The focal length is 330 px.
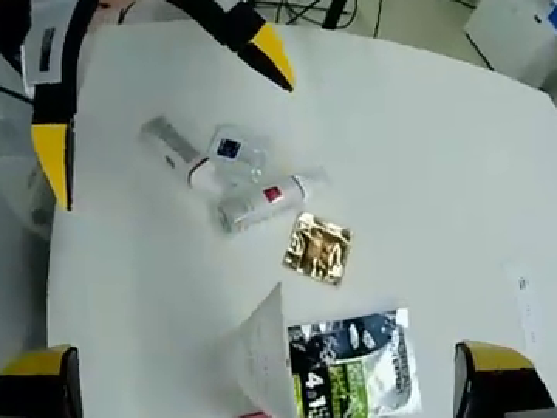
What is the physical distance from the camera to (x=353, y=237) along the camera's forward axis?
1.146 feet

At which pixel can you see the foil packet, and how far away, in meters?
(317, 246), 0.335 meters

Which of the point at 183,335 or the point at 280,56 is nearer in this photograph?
the point at 280,56

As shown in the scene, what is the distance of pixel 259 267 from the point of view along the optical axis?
0.313 metres

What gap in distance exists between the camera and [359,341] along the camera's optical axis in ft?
0.982

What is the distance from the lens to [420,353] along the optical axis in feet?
1.005

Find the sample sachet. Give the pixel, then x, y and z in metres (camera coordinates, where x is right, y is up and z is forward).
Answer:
(356, 372), at (0.077, -0.158, 0.283)

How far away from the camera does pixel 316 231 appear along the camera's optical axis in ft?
1.121

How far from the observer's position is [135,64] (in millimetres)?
392

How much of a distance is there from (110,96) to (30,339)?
0.304 m

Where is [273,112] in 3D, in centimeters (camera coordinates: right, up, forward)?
(-0.6, 12.2, 40.1)

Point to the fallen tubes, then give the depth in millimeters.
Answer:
(263,203), 312 millimeters

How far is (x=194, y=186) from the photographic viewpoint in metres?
0.323

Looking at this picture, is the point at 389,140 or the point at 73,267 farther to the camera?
the point at 389,140

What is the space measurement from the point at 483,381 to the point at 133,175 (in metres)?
0.342

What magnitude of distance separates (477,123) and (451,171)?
17.1 cm

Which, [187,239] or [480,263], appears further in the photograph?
[480,263]

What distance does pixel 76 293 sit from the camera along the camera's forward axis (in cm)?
26.0

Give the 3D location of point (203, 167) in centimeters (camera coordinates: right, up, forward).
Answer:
(-7.4, 4.0, 31.5)

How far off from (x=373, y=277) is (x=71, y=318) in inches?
12.06
